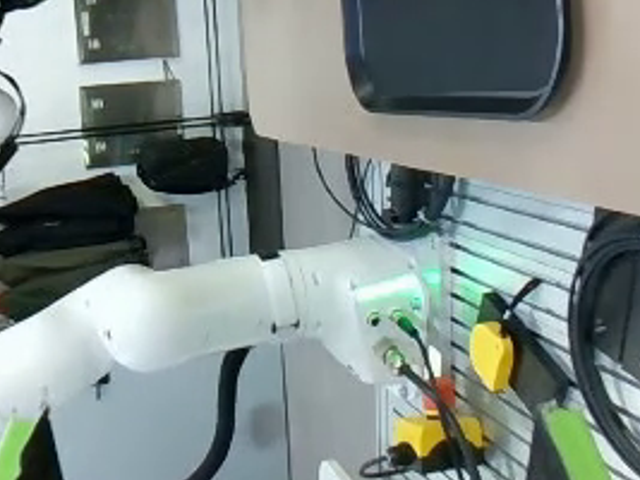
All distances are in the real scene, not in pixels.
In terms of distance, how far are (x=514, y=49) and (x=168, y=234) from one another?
4073 mm

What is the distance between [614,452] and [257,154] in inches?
151.58

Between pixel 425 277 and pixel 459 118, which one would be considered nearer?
pixel 459 118

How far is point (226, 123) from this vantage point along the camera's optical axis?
4.481 meters

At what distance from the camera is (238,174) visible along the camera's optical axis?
176.35 inches

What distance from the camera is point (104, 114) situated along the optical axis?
4.317m

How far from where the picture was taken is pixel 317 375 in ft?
12.993

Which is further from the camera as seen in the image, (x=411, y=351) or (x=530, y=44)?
(x=411, y=351)

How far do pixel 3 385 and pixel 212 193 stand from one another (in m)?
3.684

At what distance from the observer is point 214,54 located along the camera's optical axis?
447.1cm

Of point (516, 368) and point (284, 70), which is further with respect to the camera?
point (284, 70)

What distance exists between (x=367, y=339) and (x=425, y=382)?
0.318 feet

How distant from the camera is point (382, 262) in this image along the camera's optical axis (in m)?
1.025

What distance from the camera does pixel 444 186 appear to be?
959 millimetres

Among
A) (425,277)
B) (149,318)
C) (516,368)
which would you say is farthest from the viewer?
(425,277)

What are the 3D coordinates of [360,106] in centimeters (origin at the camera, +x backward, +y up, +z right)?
(-80.8, 12.4, 3.9)

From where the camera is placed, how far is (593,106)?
1.569 ft

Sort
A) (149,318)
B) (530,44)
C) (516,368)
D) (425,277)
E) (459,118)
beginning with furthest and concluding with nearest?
(425,277), (149,318), (516,368), (459,118), (530,44)

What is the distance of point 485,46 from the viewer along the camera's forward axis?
1.900 ft

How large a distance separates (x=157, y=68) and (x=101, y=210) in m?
0.872

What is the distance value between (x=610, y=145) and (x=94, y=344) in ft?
2.128

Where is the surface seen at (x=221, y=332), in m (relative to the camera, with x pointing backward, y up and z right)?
(-0.968, -0.104, -0.110)

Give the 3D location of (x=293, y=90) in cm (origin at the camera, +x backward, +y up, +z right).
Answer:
(-98.8, 17.2, -3.0)
